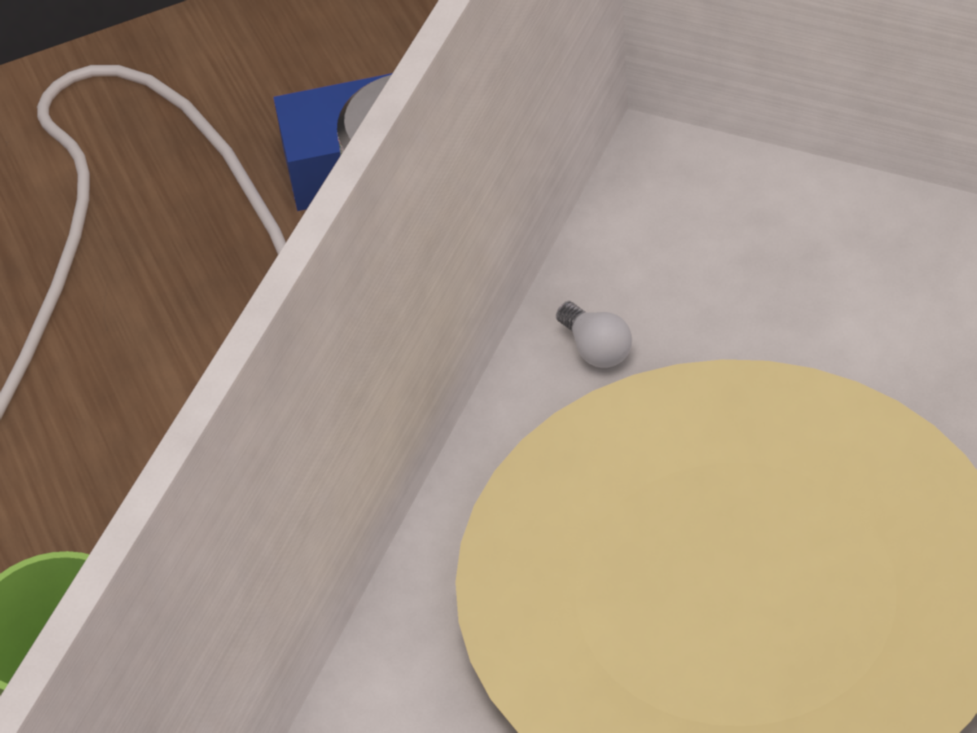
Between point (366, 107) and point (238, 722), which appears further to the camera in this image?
point (366, 107)

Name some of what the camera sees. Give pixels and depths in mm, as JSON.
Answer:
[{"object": "bulb", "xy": [597, 335], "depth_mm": 1233}]

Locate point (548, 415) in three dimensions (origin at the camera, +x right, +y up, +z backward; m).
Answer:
(0.028, -0.023, -1.235)

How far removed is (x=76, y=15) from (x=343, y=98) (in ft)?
0.955

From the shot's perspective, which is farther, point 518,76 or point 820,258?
point 820,258

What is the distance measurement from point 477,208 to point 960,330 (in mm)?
247

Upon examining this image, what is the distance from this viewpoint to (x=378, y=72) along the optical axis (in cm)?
140.0

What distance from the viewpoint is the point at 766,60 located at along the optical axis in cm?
129.7

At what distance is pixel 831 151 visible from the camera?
52.20 inches

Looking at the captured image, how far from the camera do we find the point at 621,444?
1207mm

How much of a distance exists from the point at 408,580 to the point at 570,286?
0.190 m

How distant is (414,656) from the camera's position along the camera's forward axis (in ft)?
3.782

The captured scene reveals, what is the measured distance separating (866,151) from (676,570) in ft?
0.890

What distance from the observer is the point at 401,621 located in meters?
1.165

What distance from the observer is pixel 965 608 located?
113.3 centimetres

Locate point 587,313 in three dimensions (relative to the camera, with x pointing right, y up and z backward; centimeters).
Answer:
(4.7, 2.6, -124.8)

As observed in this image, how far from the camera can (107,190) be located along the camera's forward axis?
1.358 metres

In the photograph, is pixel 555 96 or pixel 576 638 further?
pixel 555 96
